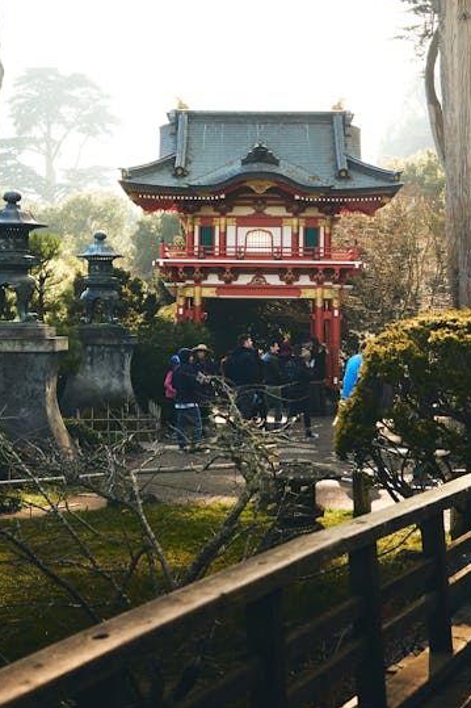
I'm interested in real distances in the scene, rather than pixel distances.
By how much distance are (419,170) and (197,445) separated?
46.1 metres

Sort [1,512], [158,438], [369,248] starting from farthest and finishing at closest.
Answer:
[369,248] → [158,438] → [1,512]

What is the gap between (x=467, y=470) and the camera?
9075 millimetres

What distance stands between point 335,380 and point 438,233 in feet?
31.1

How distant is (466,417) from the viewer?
9124 millimetres

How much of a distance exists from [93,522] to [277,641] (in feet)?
27.0

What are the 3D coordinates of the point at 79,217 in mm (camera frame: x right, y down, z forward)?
(-9325, -8157, 58668)

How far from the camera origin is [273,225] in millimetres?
31952

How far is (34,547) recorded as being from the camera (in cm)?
921

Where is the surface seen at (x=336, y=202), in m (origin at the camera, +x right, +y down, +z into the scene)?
(3.26, -4.87, 31.48)

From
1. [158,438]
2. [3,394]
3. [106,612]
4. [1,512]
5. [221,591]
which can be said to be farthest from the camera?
[158,438]

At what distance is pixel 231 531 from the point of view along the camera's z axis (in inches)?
238

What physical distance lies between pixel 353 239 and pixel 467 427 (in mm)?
24276

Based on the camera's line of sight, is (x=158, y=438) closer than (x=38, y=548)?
No

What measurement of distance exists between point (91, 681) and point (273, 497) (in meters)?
7.29

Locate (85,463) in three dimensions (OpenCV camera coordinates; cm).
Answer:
(-101, 73, 670)

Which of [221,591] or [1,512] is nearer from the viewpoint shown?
[221,591]

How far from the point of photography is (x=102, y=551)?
10.2 meters

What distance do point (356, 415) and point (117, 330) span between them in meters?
10.8

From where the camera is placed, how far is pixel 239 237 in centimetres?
3203

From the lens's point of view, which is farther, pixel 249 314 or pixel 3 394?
pixel 249 314

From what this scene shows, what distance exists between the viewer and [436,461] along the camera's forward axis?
924 centimetres

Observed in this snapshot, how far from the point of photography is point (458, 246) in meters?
18.8
